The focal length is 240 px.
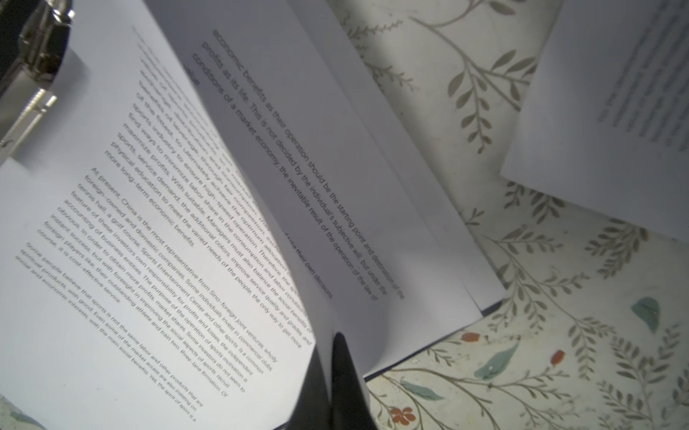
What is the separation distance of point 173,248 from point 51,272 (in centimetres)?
7.9

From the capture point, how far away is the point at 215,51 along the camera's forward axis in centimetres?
10.4

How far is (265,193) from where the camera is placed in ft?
0.39

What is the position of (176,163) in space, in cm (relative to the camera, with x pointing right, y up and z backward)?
(-7.7, 2.1, -11.9)

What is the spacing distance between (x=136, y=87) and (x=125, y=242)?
0.250 ft

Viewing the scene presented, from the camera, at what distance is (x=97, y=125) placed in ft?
0.38

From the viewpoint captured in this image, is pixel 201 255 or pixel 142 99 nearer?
pixel 142 99

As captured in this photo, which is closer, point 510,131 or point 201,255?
point 510,131

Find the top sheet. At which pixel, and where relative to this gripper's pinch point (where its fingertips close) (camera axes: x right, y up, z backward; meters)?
(149, 261), offset (-0.101, 0.024, -0.040)

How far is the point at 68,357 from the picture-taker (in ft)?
0.51

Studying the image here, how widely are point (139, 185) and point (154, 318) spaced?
7.6 centimetres

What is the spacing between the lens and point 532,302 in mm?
129

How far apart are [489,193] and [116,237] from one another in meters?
0.20

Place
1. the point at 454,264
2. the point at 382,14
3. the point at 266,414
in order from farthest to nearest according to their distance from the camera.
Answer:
the point at 266,414 > the point at 454,264 > the point at 382,14

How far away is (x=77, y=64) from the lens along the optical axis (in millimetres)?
108

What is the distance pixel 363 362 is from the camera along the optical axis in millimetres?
143

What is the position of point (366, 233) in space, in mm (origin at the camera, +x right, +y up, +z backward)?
(17, -11, -122)

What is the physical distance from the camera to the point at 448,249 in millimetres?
122
